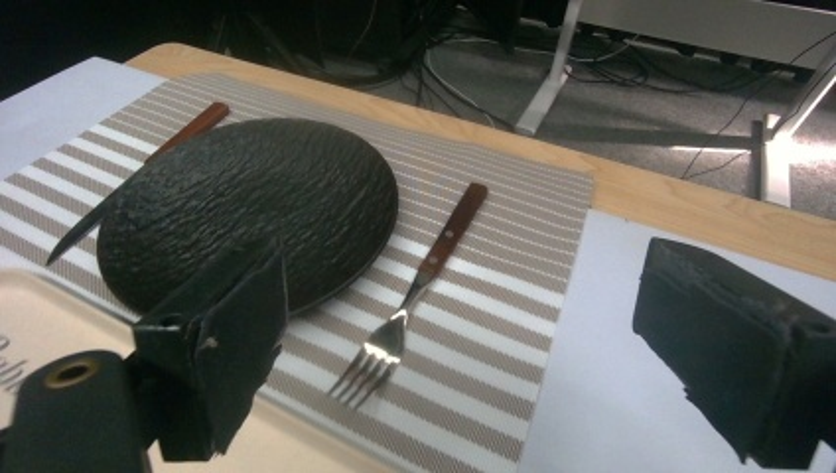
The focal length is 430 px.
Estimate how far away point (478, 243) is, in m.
0.32
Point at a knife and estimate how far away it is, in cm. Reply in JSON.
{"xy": [209, 117], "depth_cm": 40.5}
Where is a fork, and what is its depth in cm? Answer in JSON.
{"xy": [375, 361], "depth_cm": 25.8}
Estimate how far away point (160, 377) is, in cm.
6.2
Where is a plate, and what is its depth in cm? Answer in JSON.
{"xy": [282, 178], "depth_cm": 34.9}
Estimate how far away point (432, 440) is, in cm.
22.9
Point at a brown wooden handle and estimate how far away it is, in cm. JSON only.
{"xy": [474, 196], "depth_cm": 33.9}
